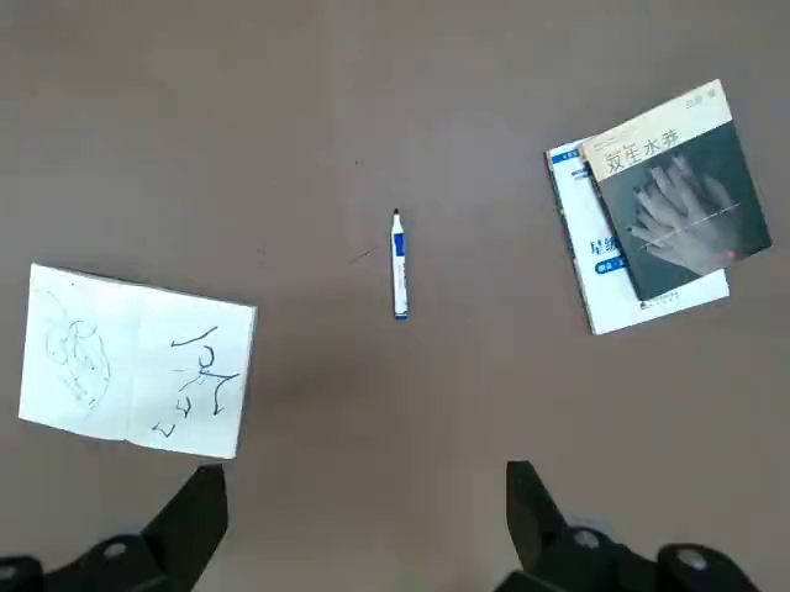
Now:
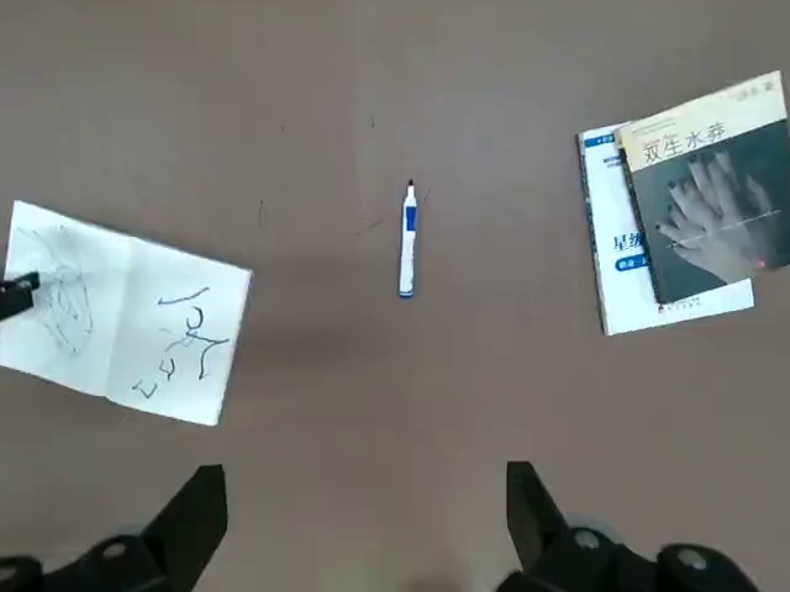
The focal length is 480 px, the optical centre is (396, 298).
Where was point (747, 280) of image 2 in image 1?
[720, 271]
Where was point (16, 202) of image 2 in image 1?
[32, 265]
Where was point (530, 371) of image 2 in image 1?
[527, 377]
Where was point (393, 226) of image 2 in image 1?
[382, 253]
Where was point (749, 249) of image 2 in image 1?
[717, 242]
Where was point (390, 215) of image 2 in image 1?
[379, 243]
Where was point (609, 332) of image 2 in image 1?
[596, 332]
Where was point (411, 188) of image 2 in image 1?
[397, 216]
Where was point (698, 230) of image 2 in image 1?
[667, 229]
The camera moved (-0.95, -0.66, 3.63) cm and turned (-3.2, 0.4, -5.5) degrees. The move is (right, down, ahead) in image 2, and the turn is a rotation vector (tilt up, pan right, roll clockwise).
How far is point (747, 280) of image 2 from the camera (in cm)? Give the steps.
In image 1: (720, 271)
Lens distortion: small
With the camera's turn undone = (720, 271) rotated by (3.2, -0.4, 5.5) degrees = (718, 275)
Shift in x = 718 − 747 = -29 px
Pixels from centre = 718 − 396 = 322 px
Depth = (focal length × move right − pixels from centre × move ahead) ÷ shift = (480 × (-0.95) − 322 × 3.63) ÷ (-29) = (-456 − 1168.86) ÷ (-29) = -1624.86 ÷ (-29) = 56.0 cm
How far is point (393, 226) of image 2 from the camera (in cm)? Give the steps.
In image 1: (382, 253)
Lens distortion: small
With the camera's turn undone = (382, 253) rotated by (3.2, -0.4, 5.5) degrees = (384, 225)
Shift in x = 384 − 393 = -9 px, too small to triangulate
Depth by eye ≈ 56.2 cm
